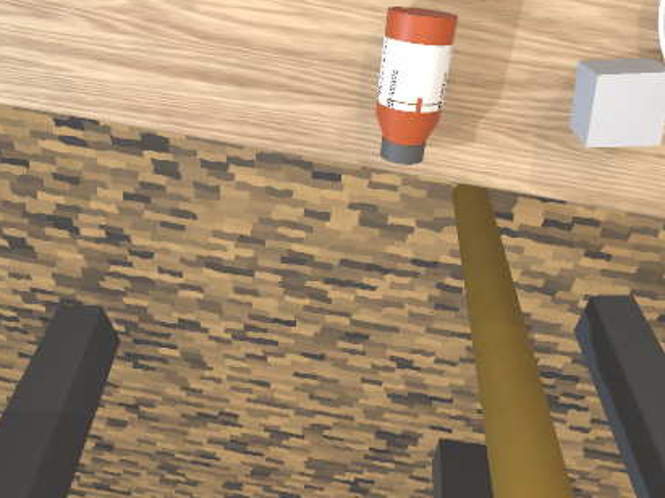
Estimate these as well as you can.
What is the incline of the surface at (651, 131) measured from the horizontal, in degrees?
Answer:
0°
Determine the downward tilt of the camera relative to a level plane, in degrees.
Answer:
60°
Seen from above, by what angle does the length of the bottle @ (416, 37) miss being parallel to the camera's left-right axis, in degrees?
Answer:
86°
